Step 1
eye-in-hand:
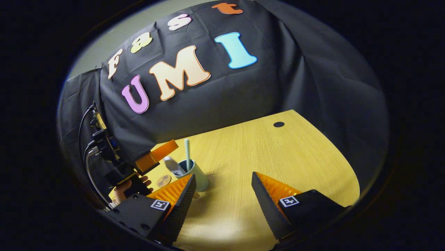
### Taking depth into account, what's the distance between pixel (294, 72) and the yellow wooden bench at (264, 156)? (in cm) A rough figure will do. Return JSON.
{"estimate_cm": 58}

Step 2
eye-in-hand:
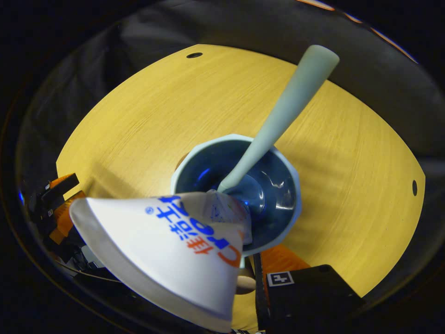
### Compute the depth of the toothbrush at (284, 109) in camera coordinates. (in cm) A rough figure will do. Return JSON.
{"estimate_cm": 5}

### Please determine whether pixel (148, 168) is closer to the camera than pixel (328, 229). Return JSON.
{"estimate": false}

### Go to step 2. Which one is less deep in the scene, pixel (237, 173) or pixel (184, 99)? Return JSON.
{"estimate": "pixel (237, 173)"}

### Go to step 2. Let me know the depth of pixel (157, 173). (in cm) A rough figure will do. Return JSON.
{"estimate_cm": 22}

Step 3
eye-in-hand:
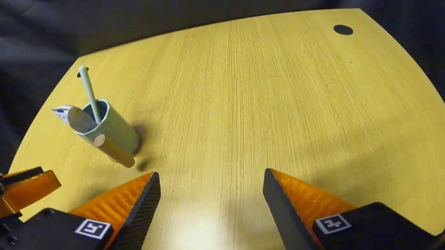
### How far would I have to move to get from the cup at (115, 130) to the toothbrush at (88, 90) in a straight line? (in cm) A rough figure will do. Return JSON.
{"estimate_cm": 8}

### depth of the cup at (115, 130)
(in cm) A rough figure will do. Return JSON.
{"estimate_cm": 29}

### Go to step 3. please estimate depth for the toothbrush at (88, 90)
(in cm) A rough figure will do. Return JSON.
{"estimate_cm": 26}

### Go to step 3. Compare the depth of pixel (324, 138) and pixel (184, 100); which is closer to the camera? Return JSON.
{"estimate": "pixel (324, 138)"}

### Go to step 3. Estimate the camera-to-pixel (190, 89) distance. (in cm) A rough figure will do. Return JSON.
{"estimate_cm": 42}

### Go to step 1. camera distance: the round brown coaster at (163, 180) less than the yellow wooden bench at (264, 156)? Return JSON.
{"estimate": false}

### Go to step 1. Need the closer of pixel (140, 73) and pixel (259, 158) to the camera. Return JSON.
{"estimate": "pixel (259, 158)"}

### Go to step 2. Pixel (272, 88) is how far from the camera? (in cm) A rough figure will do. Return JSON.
{"estimate_cm": 27}

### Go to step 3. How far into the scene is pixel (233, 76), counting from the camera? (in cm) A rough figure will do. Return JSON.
{"estimate_cm": 41}

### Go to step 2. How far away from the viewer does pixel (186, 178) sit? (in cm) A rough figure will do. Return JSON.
{"estimate_cm": 10}

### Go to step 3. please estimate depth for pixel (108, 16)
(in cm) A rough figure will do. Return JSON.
{"estimate_cm": 53}

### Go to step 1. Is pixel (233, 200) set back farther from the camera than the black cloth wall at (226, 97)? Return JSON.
{"estimate": false}

